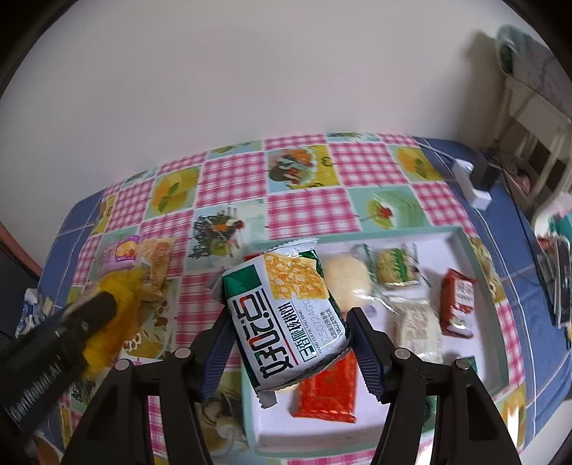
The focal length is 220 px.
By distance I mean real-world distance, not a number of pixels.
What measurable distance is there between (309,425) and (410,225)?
0.29 meters

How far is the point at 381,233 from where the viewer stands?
25.0cm

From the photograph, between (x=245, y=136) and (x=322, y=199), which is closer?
(x=322, y=199)

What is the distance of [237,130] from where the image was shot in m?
0.40

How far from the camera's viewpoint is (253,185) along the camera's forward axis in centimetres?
35.3

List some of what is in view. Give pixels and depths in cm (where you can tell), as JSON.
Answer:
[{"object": "red packet", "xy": [458, 304], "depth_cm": 18.8}, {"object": "green-and-white cake packet", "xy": [286, 318], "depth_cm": 9.6}, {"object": "white tray", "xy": [484, 322]}, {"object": "pale round bun", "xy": [349, 283], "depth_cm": 20.6}, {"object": "white wrapped bar", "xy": [418, 329], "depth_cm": 18.7}, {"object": "orange-red packet", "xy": [327, 390], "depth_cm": 17.5}]

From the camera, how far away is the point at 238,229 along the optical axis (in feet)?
1.01

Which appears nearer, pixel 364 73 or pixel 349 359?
pixel 349 359

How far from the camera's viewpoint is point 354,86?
33.6 centimetres

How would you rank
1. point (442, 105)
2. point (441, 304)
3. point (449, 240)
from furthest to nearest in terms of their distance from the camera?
point (442, 105) > point (449, 240) > point (441, 304)

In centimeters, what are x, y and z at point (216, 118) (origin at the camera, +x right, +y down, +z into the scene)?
(-14.9, -27.1, 37.2)

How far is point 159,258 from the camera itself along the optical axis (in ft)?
0.87

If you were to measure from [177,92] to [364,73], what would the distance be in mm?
371

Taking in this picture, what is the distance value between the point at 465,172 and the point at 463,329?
314 millimetres

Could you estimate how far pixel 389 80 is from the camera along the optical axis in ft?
1.04

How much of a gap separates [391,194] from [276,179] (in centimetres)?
19.3

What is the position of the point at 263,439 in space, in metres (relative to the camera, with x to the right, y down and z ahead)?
(-0.026, 0.189, 0.160)

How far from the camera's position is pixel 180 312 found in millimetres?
248
